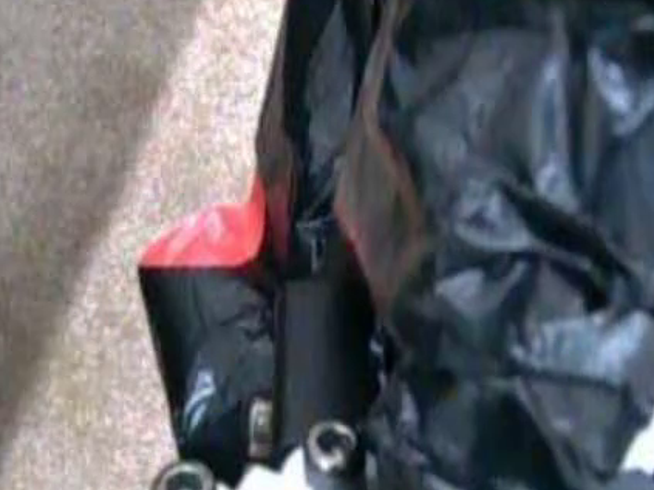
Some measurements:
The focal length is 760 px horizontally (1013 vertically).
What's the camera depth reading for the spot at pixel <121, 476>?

39cm

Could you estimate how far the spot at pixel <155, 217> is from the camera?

47cm

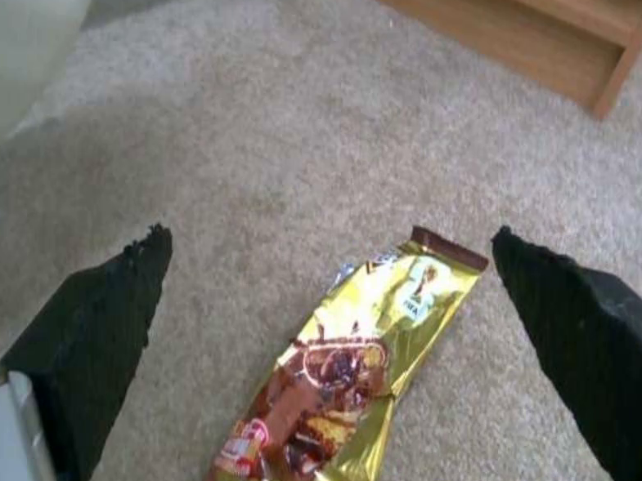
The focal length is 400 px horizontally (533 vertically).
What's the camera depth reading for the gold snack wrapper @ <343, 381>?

21cm

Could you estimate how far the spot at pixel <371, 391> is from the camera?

21cm

